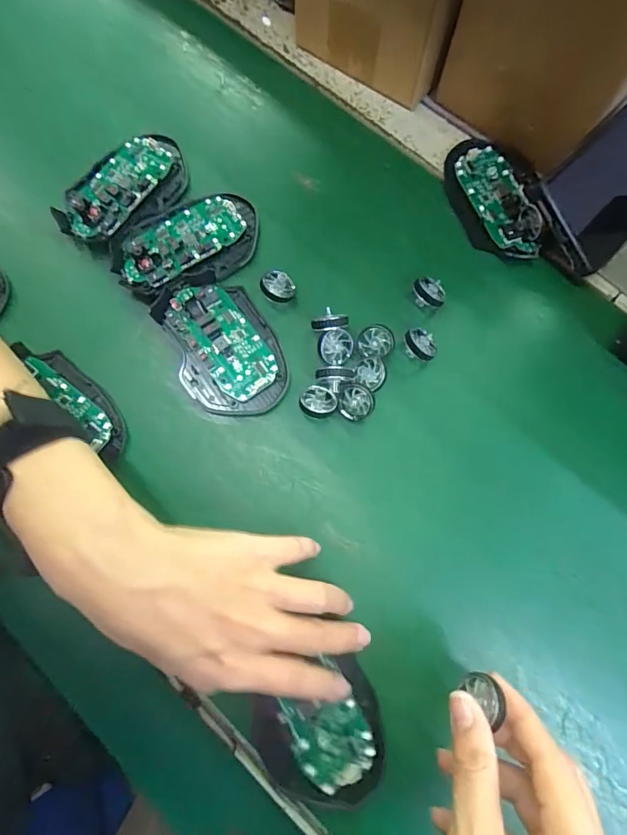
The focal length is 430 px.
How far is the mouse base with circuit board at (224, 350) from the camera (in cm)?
31.5
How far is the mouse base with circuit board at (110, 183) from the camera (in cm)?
35.2
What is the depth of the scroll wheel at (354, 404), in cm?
29.8
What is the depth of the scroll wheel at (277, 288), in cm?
32.5
